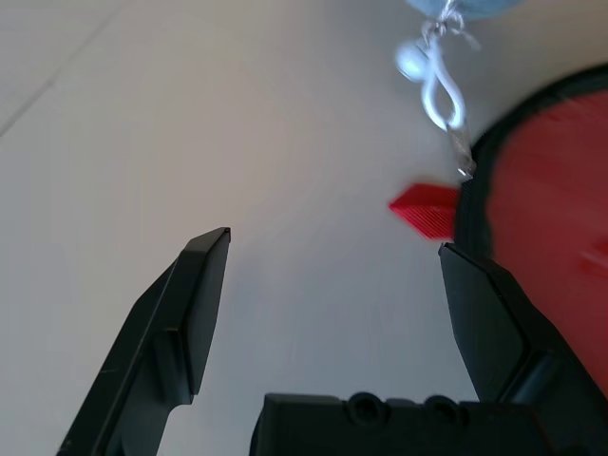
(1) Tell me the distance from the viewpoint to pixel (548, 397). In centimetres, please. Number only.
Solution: 7.7
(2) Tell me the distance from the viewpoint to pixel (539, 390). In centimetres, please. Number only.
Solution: 7.9
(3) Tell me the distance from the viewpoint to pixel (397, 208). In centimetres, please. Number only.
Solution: 18.3
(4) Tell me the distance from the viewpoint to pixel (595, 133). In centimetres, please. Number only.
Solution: 16.6
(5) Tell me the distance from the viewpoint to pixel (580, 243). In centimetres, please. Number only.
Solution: 15.2
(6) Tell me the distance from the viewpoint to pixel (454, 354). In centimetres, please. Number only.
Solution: 15.9
